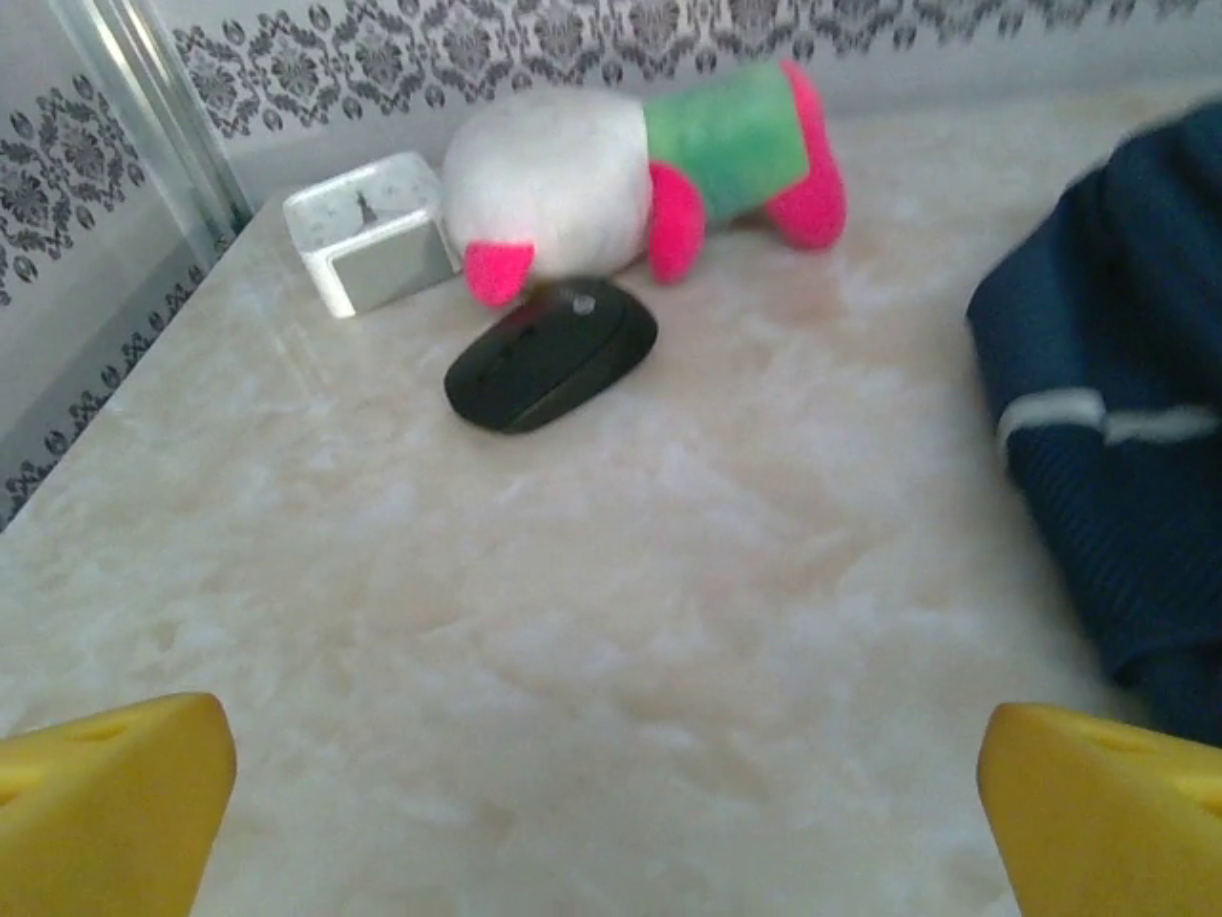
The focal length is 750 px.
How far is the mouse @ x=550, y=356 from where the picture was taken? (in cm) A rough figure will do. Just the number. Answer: 31
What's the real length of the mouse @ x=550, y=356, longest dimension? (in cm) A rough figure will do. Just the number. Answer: 9
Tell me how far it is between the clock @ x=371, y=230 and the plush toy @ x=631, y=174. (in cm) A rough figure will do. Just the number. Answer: 13
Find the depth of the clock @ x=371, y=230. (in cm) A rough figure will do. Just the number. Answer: 38
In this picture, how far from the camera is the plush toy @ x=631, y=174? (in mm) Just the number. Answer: 342
